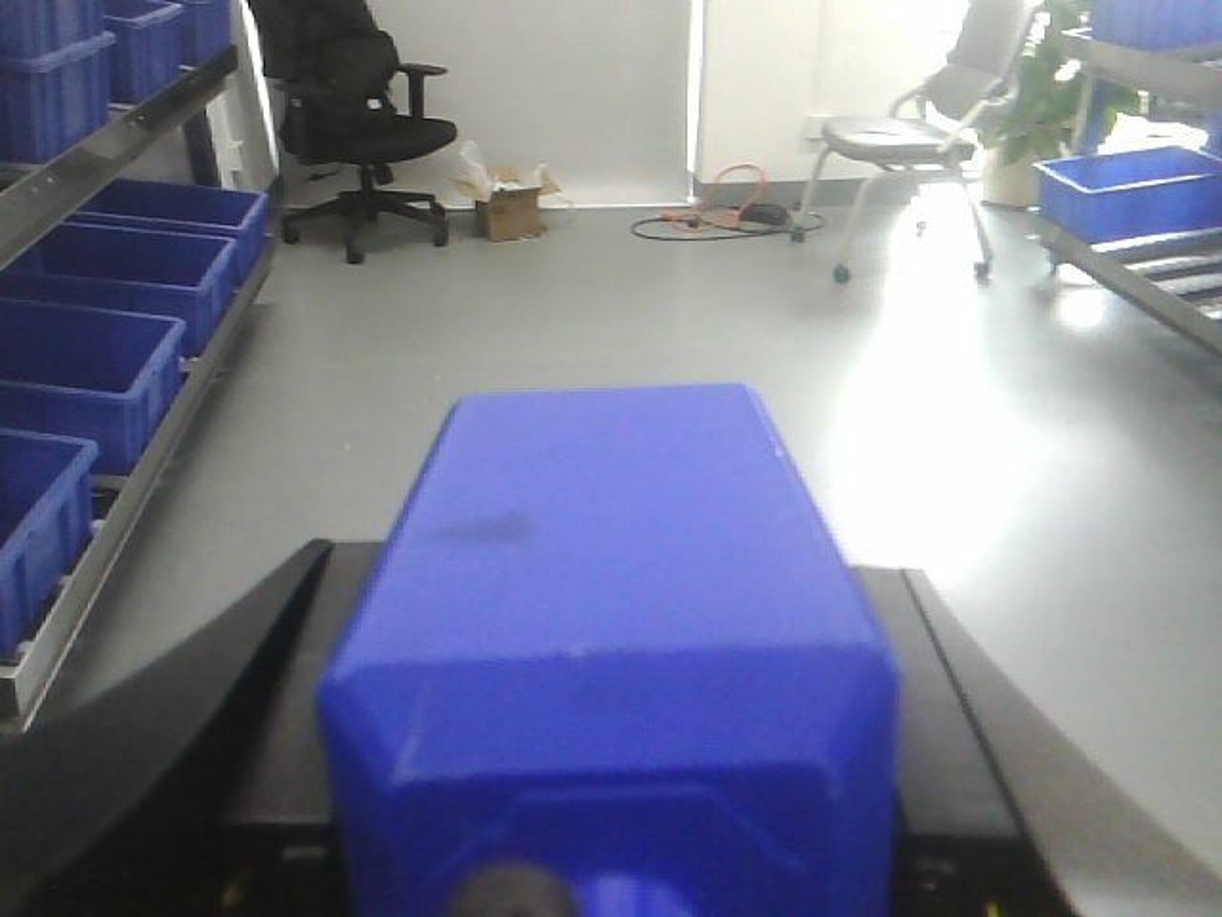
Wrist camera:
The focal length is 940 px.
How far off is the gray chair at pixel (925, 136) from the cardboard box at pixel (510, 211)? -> The distance is about 56.3in.
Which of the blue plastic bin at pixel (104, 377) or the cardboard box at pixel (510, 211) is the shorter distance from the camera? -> The blue plastic bin is nearer the lens.
